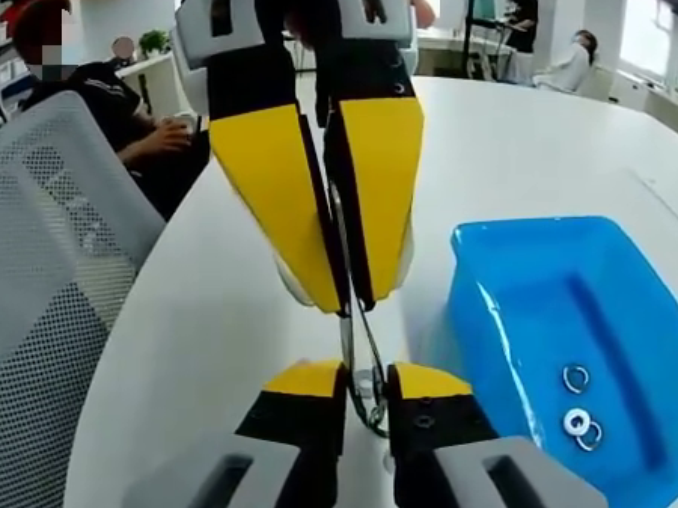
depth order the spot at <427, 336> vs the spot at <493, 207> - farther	The spot at <493, 207>.
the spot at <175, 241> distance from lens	24 centimeters.
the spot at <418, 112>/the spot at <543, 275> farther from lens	The spot at <543, 275>.
